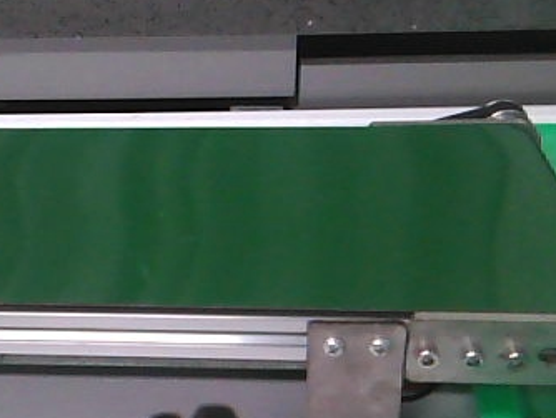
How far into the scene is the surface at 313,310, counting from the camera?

Roughly 28.7cm.

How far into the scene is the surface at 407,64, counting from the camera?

Roughly 60.3cm.

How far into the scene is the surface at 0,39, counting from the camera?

Roughly 57.3cm.

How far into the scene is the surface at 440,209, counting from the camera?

Roughly 34.5cm.

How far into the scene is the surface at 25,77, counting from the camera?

Roughly 60.5cm.

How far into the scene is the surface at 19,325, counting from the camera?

Roughly 29.1cm.

